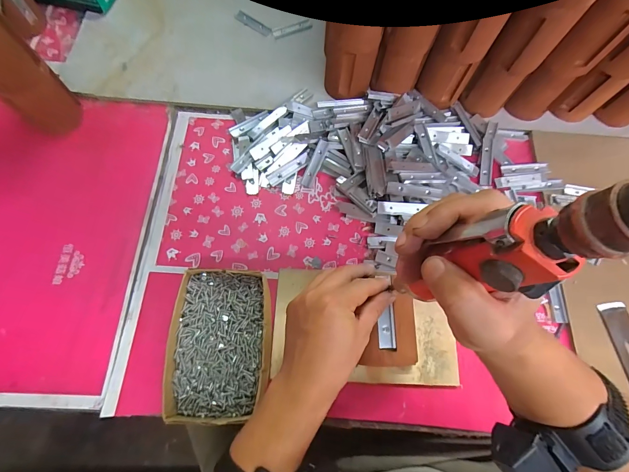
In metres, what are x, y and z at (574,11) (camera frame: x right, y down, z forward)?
(0.305, -0.264, 0.370)

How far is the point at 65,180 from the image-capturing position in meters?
0.494

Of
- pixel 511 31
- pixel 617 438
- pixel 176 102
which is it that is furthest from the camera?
pixel 176 102

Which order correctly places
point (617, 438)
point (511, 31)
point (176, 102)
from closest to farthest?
1. point (617, 438)
2. point (511, 31)
3. point (176, 102)

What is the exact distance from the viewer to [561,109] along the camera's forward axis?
537 millimetres

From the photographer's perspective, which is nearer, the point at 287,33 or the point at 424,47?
the point at 424,47

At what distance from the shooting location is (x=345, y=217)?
1.597 feet

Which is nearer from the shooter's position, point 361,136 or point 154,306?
point 154,306

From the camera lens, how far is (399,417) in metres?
0.396

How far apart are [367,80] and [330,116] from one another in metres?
0.084

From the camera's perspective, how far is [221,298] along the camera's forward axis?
409 millimetres

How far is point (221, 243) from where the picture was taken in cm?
47.0

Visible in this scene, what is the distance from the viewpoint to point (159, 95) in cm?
54.0

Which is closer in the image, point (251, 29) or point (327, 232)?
point (327, 232)

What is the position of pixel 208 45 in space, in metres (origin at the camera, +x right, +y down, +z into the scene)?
(-0.194, -0.348, 0.577)

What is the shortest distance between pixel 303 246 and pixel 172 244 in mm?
193

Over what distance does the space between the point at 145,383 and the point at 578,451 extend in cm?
44.5

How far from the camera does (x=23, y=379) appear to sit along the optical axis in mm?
398

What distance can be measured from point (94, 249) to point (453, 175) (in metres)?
0.552

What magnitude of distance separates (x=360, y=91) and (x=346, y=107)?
0.119 feet

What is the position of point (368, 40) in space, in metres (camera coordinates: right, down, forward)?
(0.077, -0.275, 0.444)

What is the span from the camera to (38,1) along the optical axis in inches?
22.61

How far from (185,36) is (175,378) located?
57.5 centimetres
